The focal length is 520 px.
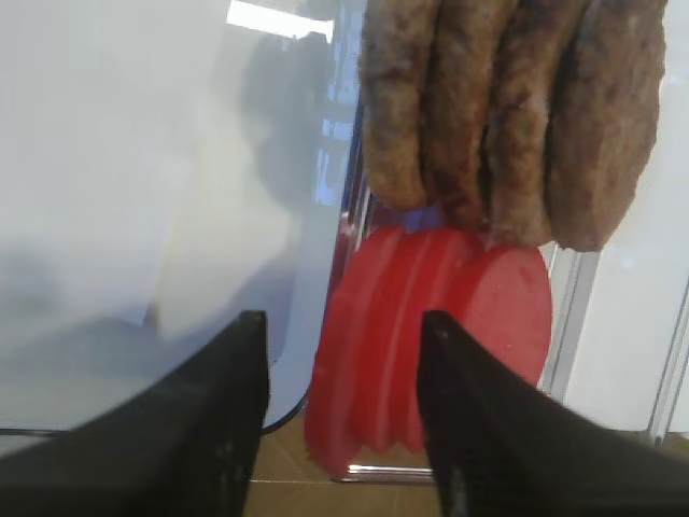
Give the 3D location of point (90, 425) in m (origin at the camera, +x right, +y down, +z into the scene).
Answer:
(-0.034, 0.024, 0.070)

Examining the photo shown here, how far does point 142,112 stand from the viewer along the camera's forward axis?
182 millimetres

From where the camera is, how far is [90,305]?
0.19m

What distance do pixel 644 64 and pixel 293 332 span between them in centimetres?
16.3

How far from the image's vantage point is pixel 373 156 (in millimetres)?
141

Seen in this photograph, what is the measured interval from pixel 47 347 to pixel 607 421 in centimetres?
24.8

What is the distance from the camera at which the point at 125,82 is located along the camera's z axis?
180mm

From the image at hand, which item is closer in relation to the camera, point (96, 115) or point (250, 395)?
point (250, 395)

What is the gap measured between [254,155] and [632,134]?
0.14 m

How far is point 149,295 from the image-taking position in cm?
19.3

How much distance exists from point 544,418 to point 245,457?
56mm

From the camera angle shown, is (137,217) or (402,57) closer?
(402,57)

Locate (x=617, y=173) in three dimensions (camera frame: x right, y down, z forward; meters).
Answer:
(0.095, -0.024, 0.186)

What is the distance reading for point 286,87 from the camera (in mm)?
193

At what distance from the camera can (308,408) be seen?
141 millimetres

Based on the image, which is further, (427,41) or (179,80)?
(179,80)

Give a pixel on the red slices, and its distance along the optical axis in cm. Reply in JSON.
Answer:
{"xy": [403, 296], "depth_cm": 15.6}

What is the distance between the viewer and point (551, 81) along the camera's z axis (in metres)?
0.15
